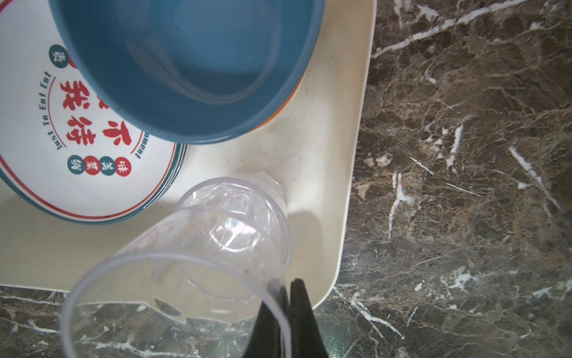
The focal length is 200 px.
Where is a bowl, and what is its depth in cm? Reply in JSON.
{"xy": [197, 67], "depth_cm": 12.0}
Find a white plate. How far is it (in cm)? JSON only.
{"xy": [82, 164], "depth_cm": 20.4}
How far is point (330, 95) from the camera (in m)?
0.20
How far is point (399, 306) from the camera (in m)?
0.24
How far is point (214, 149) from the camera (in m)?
0.21
